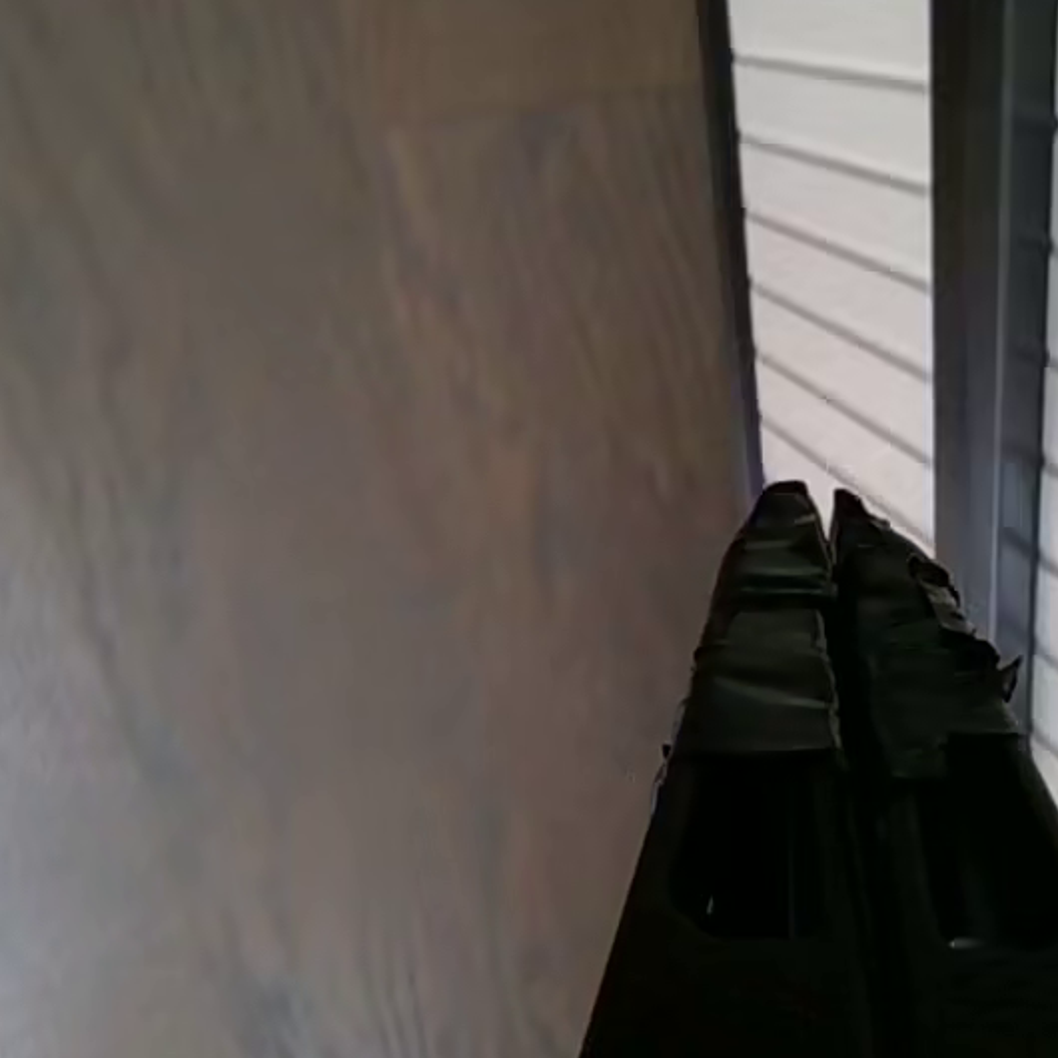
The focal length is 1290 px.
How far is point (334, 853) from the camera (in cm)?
54.5
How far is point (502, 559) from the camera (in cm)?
51.9
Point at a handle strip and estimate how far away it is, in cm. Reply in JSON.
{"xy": [997, 186], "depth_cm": 22.7}
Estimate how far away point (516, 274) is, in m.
0.47
